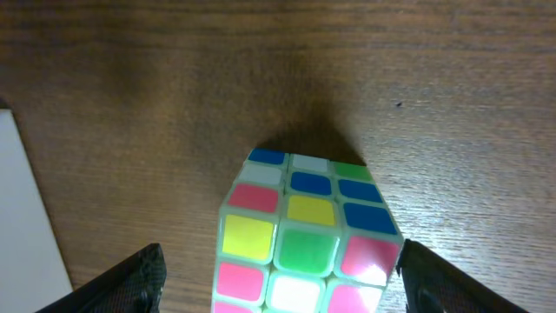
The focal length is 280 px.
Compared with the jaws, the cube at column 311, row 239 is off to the right.
